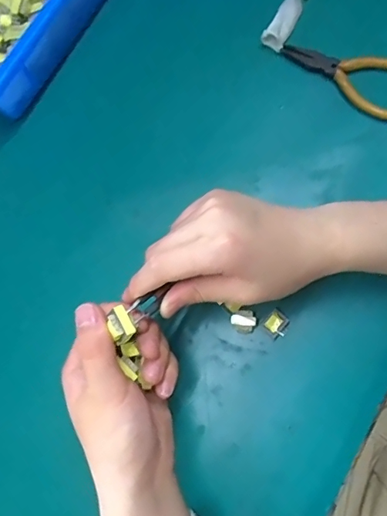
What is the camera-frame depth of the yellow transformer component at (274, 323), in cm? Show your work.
Opposite edges: (266, 317), (284, 334)
Real size across the view ≈ 2.0 cm
Size in pixels = √((284 - 266)² + (334 - 317)²) = 25 px
Focal length ≈ 470 px
Depth = focal length · real size / size in pixels = 470 · 2.0 / 25 = 37.6 cm
